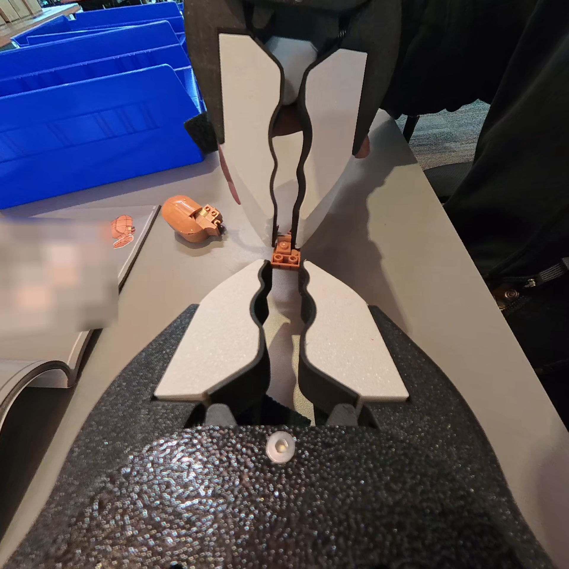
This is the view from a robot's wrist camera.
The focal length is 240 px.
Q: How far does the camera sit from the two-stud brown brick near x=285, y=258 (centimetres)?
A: 13.5 centimetres
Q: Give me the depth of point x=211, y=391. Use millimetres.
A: 63 millimetres
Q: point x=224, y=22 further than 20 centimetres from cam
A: no
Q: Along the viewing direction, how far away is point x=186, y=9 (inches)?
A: 3.8 inches
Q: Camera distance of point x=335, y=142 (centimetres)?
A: 11.7 centimetres
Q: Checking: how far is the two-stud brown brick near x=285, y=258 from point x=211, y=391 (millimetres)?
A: 86 millimetres
